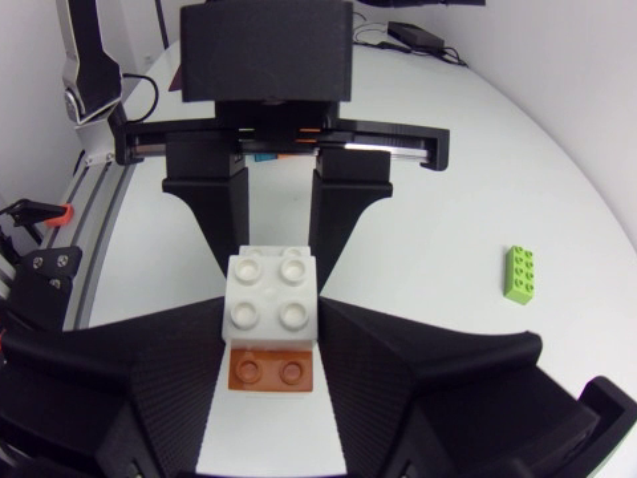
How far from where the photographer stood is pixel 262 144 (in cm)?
12.9

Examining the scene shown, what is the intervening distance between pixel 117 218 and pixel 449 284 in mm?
396

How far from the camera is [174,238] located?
30.8cm

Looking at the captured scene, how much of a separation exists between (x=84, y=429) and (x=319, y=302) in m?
0.082

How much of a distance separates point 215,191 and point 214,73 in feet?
0.211

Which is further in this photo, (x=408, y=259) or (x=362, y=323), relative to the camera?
(x=408, y=259)

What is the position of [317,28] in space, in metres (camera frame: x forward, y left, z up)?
(0.056, -0.001, 0.047)

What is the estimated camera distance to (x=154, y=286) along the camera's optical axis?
0.879 ft

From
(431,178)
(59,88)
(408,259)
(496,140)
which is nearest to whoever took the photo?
(408,259)

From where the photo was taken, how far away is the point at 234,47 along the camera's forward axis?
0.185 ft

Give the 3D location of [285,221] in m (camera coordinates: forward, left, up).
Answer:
(0.333, 0.036, 0.020)

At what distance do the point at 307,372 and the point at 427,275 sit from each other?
0.742 ft

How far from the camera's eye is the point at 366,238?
0.323 meters

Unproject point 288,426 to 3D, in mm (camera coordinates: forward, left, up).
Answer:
(202, 18, -146)

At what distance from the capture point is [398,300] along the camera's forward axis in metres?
0.278

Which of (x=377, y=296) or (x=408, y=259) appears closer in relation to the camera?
(x=377, y=296)

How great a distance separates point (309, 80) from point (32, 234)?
1.395 feet

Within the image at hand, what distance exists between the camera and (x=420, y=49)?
31.89 inches

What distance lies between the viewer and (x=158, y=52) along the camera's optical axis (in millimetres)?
2073

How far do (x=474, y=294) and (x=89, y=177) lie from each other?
0.487 metres

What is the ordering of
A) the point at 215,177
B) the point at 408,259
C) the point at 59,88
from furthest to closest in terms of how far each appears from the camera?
the point at 59,88 → the point at 408,259 → the point at 215,177

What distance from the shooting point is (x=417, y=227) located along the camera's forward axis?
33.6 cm

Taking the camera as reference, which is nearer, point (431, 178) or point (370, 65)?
point (431, 178)
